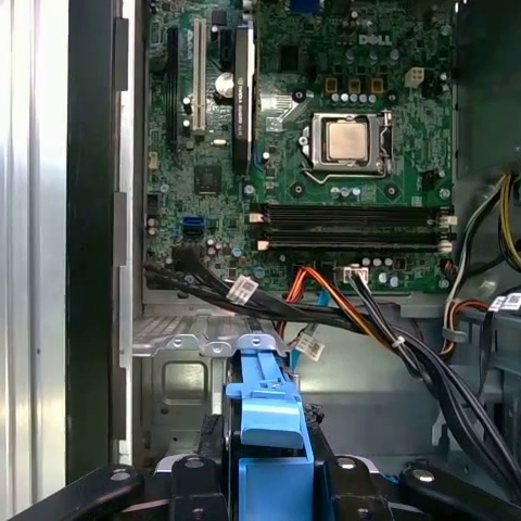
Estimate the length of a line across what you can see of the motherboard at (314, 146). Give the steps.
Physical size ≈ 24.3 cm
Opposite edges: (148, 146), (452, 146)
Apparent size = 452 - 148 = 304 px
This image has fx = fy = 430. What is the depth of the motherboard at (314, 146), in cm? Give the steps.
Distance from the camera = focal length × physical size / apparent size = 430 × 24.3 / 304 = 34.4 cm
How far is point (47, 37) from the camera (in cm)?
35.3
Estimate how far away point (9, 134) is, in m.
0.351
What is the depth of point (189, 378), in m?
0.353
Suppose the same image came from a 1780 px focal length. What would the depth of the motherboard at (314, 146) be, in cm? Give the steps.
Distance from the camera = focal length × physical size / apparent size = 1780 × 24.3 / 304 = 142.3 cm
